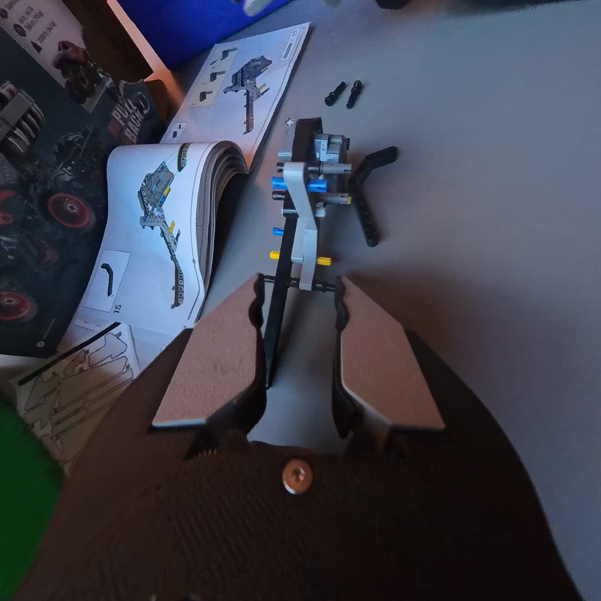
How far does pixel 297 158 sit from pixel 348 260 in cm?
7.0

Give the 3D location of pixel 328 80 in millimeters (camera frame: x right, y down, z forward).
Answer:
(26, -205, 235)

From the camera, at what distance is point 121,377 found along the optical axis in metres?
0.19

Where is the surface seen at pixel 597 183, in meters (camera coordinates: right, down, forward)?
(0.171, -0.067, 0.145)

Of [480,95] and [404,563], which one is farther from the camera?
[480,95]

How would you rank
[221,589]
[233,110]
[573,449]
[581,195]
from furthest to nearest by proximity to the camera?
[233,110]
[581,195]
[573,449]
[221,589]

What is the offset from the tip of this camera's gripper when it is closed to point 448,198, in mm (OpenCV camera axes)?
(98, -53, 14)

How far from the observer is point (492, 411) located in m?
0.12

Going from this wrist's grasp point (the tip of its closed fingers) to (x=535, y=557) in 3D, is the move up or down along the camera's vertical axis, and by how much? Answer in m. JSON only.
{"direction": "down", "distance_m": 0.059}

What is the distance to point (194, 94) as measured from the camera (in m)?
0.29

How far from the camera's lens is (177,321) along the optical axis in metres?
0.19

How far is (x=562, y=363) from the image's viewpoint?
0.403 ft

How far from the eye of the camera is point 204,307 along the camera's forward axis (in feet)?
0.62

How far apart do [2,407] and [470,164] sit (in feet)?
1.28

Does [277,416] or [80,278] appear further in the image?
[80,278]

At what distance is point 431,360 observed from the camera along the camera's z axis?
3.16 inches

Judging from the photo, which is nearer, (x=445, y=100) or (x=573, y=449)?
(x=573, y=449)

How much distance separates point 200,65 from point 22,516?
1.441 ft

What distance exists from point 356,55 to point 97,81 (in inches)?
9.07

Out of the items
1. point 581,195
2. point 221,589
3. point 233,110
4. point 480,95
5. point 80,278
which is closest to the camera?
point 221,589

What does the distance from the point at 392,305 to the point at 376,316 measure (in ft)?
0.20

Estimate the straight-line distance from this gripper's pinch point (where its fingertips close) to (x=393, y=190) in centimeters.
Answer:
9.6

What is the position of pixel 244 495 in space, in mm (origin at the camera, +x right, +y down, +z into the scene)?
(-10, 37, 47)

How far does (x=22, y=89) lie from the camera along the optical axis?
17.6cm

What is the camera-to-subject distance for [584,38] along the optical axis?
177 millimetres

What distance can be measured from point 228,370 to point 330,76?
0.29 m

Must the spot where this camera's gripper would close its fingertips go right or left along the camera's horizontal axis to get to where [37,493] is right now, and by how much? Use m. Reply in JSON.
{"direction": "left", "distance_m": 0.158}
